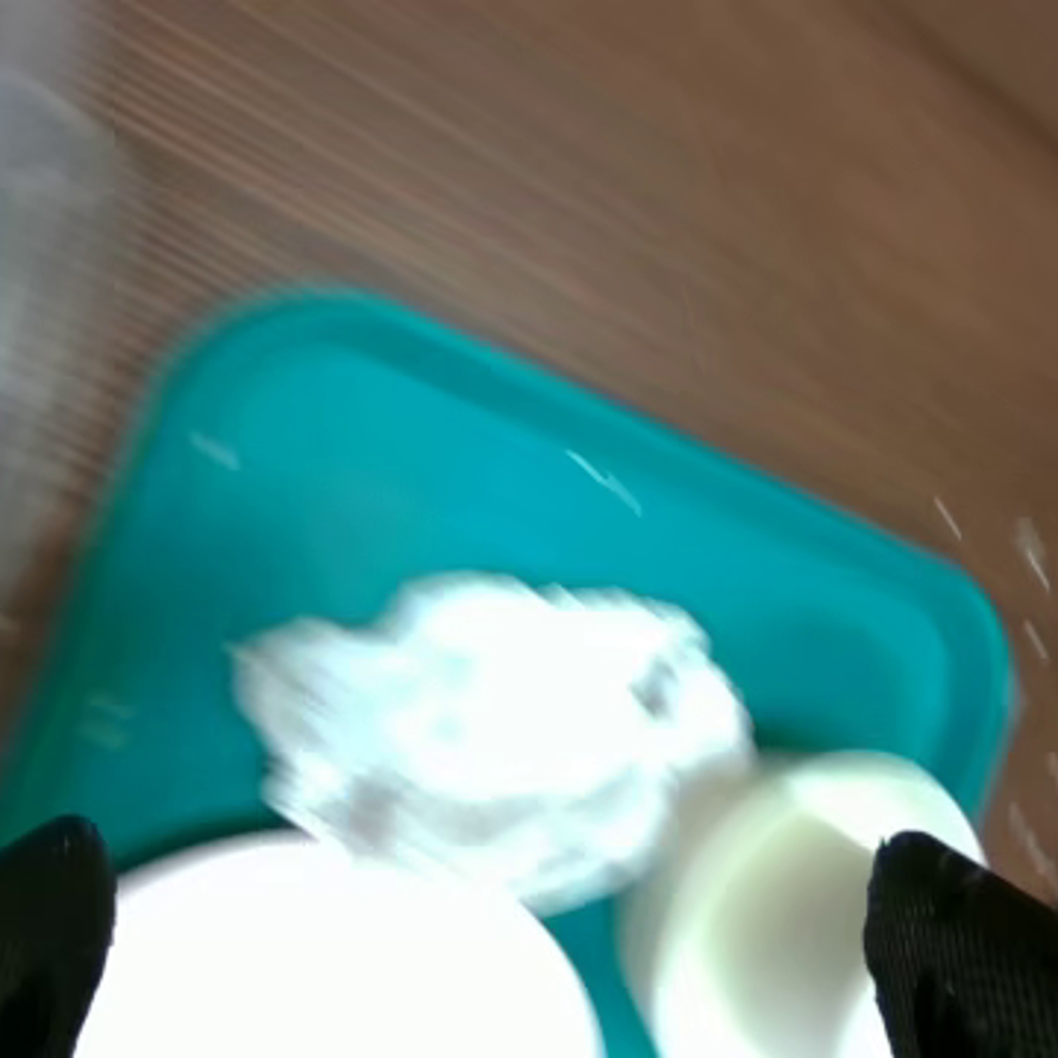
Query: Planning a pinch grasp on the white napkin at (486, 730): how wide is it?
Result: 5.1 inches.
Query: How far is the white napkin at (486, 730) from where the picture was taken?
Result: 10.3 inches.
